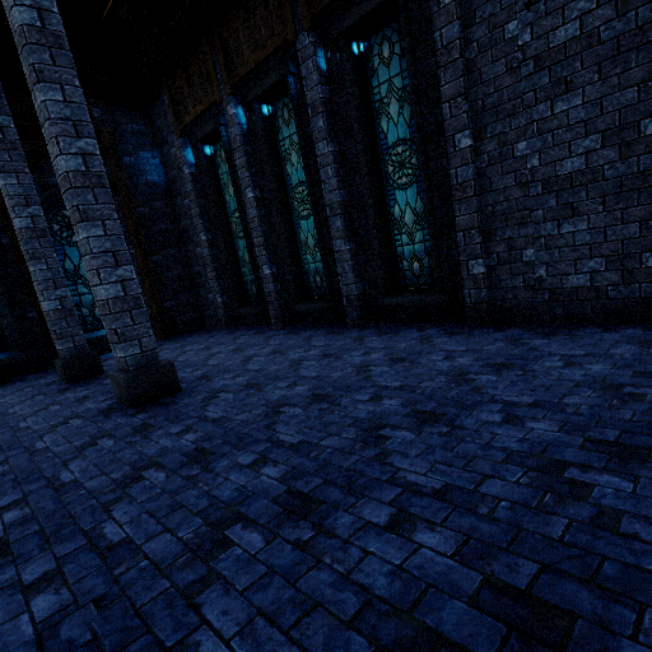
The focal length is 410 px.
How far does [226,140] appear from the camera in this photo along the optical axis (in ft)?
37.3

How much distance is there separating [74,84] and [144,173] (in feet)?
28.3

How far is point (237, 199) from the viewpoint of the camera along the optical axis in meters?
11.6

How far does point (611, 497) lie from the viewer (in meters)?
2.06

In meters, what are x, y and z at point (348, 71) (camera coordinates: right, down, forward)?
(0.45, -4.67, 7.90)

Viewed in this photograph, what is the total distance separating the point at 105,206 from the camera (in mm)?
5774

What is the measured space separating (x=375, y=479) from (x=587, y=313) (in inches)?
183

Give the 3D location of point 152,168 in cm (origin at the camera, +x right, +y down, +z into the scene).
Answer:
(-549, -496, 1383)

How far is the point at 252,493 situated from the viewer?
2896 mm

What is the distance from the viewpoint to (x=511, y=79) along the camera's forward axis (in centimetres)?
576

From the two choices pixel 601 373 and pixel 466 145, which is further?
pixel 466 145

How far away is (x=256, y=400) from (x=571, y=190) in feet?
16.6

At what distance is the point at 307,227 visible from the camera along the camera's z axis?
404 inches

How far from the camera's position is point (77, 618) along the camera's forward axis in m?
2.06

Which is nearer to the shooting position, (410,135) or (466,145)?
(466,145)

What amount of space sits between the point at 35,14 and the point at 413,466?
6.70 metres

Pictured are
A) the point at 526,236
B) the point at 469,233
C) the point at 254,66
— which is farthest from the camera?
the point at 254,66

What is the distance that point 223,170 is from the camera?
12.3m

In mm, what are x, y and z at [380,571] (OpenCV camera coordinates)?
(269, 1209, 1908)

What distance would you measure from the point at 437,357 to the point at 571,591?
396 centimetres

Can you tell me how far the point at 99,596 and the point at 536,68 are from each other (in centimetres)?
715

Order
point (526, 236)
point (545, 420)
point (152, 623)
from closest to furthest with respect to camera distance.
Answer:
point (152, 623) → point (545, 420) → point (526, 236)

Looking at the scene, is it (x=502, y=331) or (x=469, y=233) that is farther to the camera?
(x=469, y=233)
